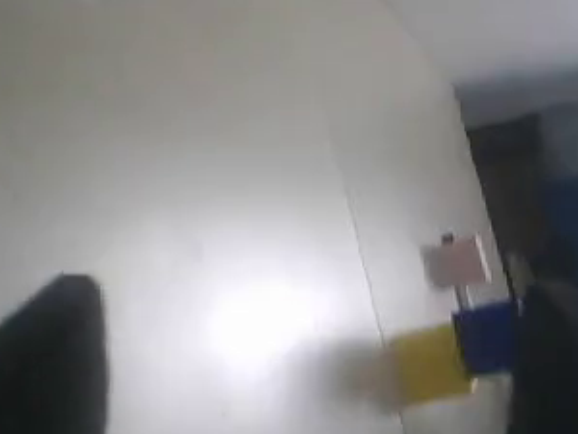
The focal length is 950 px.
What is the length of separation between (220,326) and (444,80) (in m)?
1.049

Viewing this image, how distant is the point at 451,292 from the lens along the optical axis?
3.599 feet

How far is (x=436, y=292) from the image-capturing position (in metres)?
1.022

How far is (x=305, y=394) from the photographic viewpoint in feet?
1.910

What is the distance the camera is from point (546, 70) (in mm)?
1446

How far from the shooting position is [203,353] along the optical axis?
469mm

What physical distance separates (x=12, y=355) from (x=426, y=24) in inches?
47.14

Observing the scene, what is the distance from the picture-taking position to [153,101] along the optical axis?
1.593 feet

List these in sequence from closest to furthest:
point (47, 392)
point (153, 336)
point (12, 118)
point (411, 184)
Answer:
1. point (47, 392)
2. point (12, 118)
3. point (153, 336)
4. point (411, 184)

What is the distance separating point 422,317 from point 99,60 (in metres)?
0.559

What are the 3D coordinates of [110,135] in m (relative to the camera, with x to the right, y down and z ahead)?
(-0.081, -0.037, 0.435)

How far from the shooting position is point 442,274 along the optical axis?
106.8 centimetres

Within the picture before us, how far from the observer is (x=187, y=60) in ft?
1.776

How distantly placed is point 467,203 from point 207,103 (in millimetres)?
893

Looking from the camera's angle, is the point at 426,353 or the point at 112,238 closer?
the point at 112,238

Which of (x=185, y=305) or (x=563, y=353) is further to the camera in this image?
(x=185, y=305)

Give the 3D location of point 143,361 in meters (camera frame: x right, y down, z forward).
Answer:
(-0.062, 0.061, 0.415)
